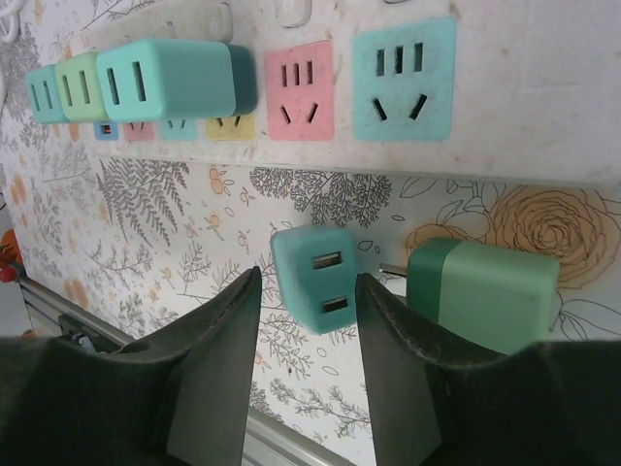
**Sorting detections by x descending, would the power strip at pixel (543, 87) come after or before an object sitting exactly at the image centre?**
before

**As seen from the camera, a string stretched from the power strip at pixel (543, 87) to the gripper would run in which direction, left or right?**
left

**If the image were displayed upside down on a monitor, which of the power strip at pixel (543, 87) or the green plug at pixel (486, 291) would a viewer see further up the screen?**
the green plug

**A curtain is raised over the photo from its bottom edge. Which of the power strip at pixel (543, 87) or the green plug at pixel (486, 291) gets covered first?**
the green plug

